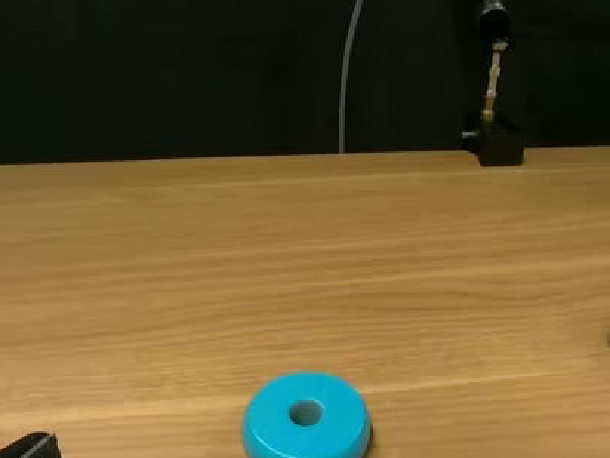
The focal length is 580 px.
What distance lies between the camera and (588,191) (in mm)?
544

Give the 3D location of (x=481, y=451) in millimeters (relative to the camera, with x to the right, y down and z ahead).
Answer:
(87, 109, 275)

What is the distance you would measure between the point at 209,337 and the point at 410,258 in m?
0.17

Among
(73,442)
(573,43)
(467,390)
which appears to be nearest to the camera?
(73,442)

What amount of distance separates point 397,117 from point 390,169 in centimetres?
14.6

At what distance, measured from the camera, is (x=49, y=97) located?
661 millimetres

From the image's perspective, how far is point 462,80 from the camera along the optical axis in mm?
695

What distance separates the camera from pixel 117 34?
638 millimetres

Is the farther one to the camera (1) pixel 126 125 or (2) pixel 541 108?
(2) pixel 541 108

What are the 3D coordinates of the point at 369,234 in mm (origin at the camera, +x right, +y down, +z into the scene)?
(52, 5, 467)

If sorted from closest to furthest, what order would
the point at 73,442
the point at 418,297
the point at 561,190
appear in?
1. the point at 73,442
2. the point at 418,297
3. the point at 561,190

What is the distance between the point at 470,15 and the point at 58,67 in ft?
1.51

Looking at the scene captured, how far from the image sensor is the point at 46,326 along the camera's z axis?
363mm

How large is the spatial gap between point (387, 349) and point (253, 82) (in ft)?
1.40

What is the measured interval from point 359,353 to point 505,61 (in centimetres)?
51.0

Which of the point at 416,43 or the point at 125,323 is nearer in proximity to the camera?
the point at 125,323

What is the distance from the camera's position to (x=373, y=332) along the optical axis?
35.6 centimetres

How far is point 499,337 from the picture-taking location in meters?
0.35

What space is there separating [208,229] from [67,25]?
0.32 m

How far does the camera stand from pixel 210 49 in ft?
2.15

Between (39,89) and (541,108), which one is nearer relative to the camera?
(39,89)

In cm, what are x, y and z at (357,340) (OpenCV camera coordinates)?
(3.2, 6.8, 35.0)

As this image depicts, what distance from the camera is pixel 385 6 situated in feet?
2.14
